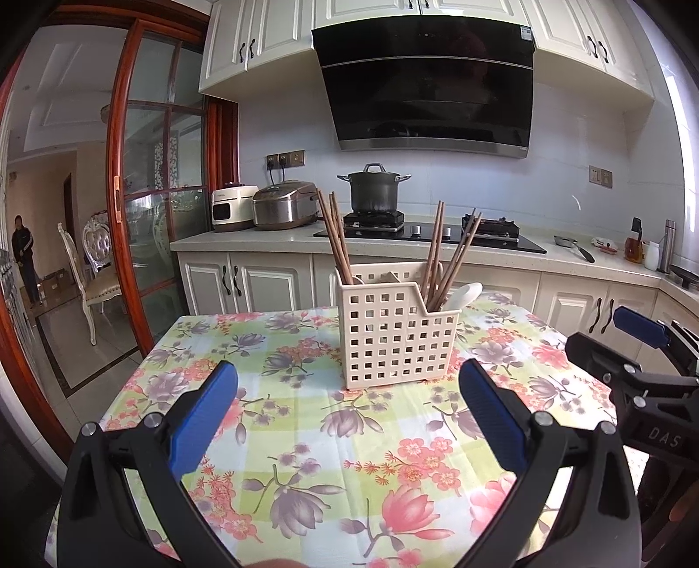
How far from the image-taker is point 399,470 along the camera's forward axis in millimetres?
218

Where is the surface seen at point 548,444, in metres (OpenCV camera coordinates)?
(0.057, 0.045, 0.051)

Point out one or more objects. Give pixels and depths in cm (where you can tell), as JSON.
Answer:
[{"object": "floral-clothed desk", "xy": [306, 437], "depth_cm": 26.3}, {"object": "bottles", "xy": [634, 245]}, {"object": "white perforated holder", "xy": [400, 337], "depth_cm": 31.3}]

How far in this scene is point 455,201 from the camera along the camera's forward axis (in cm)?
119.7

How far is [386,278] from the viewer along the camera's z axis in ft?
1.197

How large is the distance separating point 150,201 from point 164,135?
384 mm

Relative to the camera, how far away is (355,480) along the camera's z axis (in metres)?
0.210

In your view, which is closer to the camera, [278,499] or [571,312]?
[278,499]

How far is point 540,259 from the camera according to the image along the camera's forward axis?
2.082ft

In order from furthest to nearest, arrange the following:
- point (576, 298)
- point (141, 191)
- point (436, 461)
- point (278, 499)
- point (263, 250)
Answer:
1. point (141, 191)
2. point (263, 250)
3. point (576, 298)
4. point (436, 461)
5. point (278, 499)

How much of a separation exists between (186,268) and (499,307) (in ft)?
4.198

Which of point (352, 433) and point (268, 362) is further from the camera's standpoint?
point (268, 362)

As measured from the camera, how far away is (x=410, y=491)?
193 millimetres

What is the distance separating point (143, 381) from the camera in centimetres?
32.1

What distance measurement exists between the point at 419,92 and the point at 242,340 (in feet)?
3.657

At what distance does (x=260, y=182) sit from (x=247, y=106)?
54.0 cm

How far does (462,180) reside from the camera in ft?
3.770

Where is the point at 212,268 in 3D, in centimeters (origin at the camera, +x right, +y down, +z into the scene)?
(-59.0, -8.2, 107.3)
